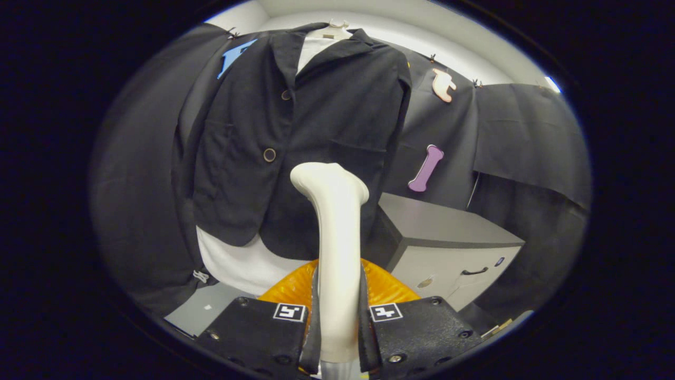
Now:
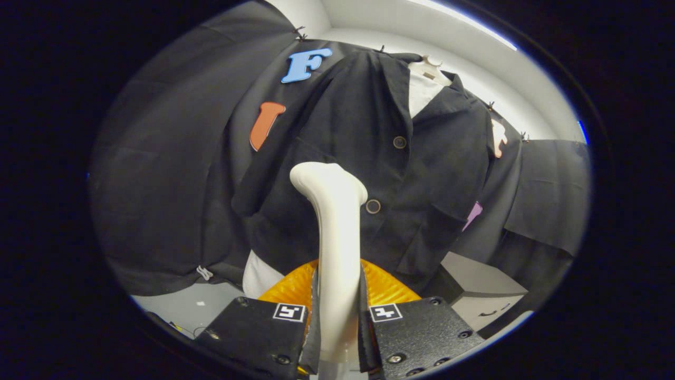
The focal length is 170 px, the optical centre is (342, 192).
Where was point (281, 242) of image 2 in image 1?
[211, 207]
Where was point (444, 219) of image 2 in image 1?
[352, 154]
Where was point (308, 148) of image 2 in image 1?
[213, 124]
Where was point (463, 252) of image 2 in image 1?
[434, 199]
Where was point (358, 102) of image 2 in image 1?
[250, 76]
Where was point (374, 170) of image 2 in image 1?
[267, 124]
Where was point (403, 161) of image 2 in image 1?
[290, 109]
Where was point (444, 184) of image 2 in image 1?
[341, 119]
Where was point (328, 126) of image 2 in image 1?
[227, 103]
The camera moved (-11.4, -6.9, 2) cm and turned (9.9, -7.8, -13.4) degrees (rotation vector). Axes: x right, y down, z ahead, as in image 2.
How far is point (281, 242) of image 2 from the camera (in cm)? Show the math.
Same point in image 1: (211, 207)
Lens distortion: too large to triangulate
Depth: about 24.9 cm
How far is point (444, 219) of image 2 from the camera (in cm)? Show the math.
Same point in image 1: (352, 154)
Lens distortion: too large to triangulate
Depth: about 25.3 cm
